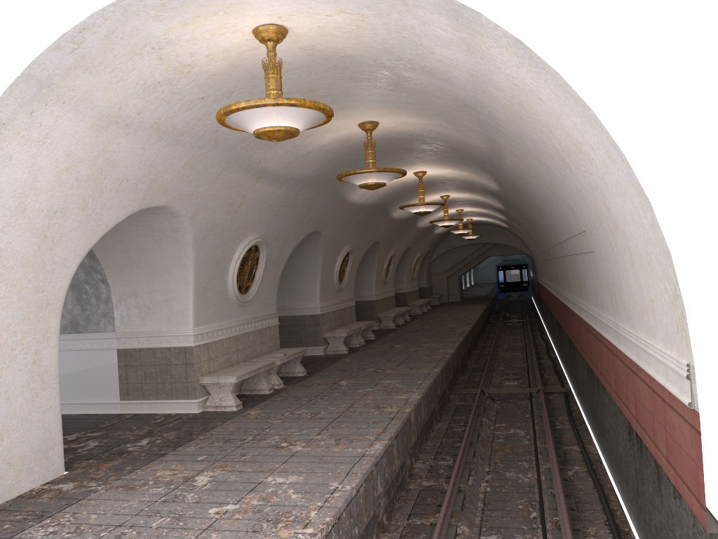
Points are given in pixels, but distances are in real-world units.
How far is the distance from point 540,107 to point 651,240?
4.70ft

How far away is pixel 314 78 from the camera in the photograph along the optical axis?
673cm

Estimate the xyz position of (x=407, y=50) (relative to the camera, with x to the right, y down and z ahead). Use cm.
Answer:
(42, -193, 548)

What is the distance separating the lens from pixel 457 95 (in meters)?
6.45

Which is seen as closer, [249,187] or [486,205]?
[249,187]

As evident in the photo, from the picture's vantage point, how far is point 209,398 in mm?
9172

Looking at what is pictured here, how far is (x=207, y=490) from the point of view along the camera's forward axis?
5640 millimetres

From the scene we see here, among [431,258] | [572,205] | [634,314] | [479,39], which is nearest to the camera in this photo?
[479,39]

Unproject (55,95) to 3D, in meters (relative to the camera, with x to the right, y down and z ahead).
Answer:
(-2.45, -1.40, 5.03)

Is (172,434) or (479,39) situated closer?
(479,39)

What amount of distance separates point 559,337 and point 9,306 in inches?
592

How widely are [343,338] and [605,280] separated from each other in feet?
29.5

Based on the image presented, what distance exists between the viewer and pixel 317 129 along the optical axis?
8.67m

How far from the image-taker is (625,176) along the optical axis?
3.81 metres

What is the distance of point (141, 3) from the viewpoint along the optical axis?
4528mm

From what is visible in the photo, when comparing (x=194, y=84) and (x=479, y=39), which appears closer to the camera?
(x=479, y=39)

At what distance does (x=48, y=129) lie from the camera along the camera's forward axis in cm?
526

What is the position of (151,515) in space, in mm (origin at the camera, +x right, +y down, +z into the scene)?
(-1700, 2016, 5101)

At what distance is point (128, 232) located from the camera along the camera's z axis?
8.60 meters

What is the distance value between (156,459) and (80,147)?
3362mm

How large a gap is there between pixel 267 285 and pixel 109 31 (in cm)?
734

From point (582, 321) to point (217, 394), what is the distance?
227 inches

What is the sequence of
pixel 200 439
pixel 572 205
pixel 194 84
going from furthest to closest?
pixel 200 439 → pixel 572 205 → pixel 194 84
